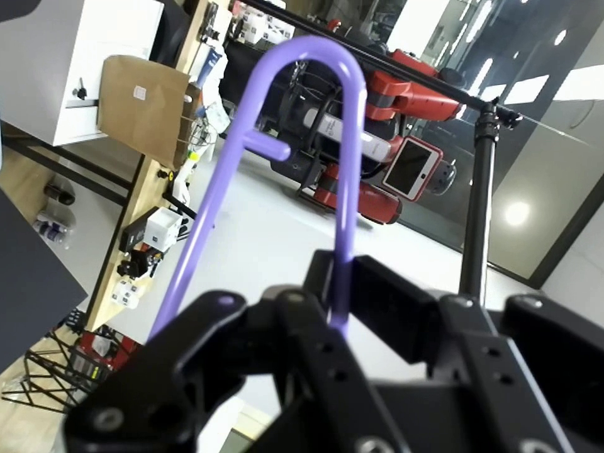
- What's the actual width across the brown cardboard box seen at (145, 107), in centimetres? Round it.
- 28 centimetres
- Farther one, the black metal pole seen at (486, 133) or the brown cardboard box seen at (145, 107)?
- the brown cardboard box
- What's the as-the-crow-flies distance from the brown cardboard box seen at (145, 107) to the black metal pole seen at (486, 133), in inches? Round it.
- 40 inches
